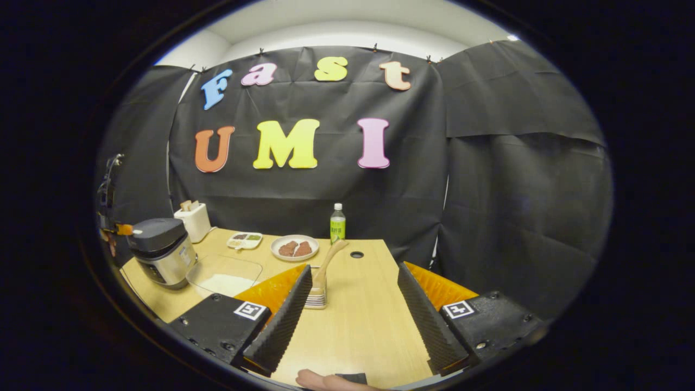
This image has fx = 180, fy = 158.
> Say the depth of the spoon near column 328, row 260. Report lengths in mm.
390 millimeters.
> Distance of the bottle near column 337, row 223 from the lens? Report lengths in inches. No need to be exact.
26 inches.
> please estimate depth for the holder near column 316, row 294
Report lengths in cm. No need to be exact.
34 centimeters.
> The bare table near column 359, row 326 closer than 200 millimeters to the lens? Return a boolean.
False
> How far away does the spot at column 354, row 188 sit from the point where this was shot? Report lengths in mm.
851 millimeters.
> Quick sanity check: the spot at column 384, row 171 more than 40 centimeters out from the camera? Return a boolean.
True
